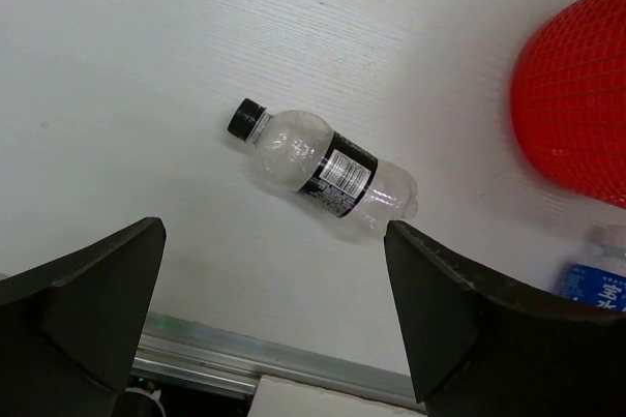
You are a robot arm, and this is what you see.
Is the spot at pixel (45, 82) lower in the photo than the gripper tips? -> No.
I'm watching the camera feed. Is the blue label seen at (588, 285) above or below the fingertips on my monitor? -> In the picture, the blue label seen at (588, 285) is below the fingertips.
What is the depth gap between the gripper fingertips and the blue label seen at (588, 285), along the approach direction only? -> The along-axis distance from the fingertips to the blue label seen at (588, 285) works out to 0.078 m.
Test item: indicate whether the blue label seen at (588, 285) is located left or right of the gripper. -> With respect to the fingers, the blue label seen at (588, 285) is located on the right.
